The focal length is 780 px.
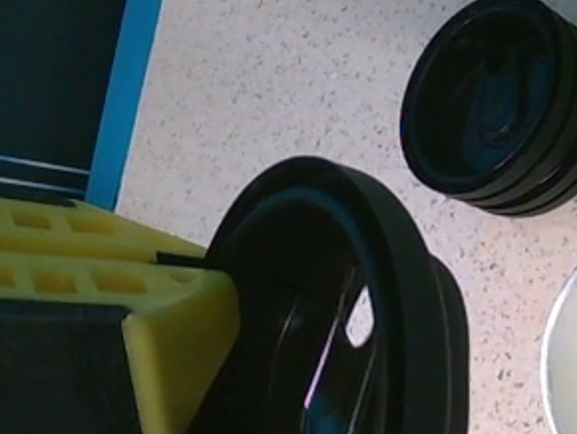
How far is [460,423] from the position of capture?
0.394 feet

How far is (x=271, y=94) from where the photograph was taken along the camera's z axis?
0.53 meters

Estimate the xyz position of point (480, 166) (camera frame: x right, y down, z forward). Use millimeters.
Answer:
(84, -22, 337)

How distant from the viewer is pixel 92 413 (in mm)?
139

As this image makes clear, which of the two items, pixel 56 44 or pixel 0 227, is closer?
pixel 0 227

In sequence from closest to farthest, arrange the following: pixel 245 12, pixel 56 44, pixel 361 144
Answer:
1. pixel 361 144
2. pixel 245 12
3. pixel 56 44

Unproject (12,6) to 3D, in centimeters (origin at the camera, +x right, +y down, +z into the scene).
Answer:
(-21.7, -16.6, 66.9)

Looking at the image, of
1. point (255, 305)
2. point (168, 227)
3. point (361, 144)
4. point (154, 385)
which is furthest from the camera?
point (168, 227)

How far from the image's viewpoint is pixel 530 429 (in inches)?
13.79

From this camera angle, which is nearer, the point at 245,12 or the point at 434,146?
the point at 434,146

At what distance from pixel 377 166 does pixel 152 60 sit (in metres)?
0.28

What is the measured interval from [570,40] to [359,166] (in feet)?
0.58

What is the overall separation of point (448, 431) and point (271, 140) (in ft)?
1.37

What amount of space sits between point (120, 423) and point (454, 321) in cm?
6.3

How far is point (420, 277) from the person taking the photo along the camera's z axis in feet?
0.40

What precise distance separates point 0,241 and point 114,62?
1.931 ft

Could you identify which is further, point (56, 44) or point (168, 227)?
point (56, 44)

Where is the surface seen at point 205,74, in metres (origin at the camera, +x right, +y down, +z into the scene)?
(-0.058, -0.103, 0.594)

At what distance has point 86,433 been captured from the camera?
139 millimetres

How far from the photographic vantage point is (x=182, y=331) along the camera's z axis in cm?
14.8

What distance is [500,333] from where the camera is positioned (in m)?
0.37

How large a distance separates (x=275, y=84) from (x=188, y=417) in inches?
15.59

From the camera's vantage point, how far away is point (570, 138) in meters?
0.30
